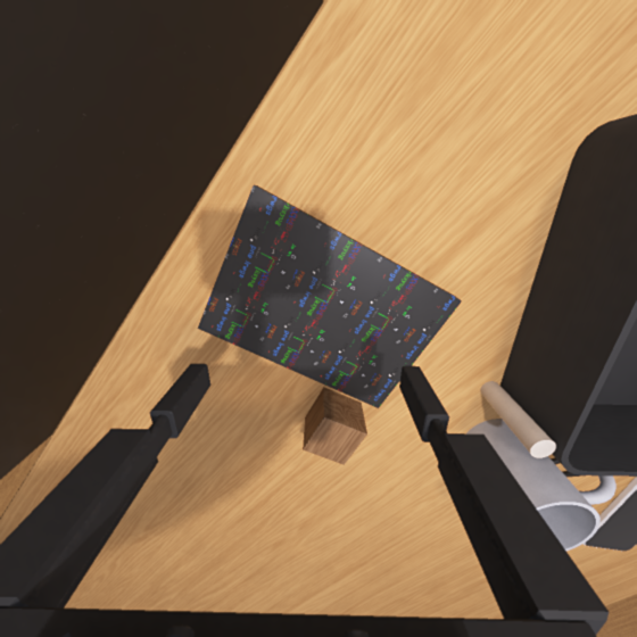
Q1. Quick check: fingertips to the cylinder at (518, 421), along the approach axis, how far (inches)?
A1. 2 in

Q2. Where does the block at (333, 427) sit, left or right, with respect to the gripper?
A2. right

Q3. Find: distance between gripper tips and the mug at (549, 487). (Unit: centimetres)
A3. 24 cm

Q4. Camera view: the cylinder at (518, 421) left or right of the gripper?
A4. right

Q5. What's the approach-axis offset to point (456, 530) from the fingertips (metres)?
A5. 0.12 m

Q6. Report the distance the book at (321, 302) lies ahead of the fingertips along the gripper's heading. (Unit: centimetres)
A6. 9 cm

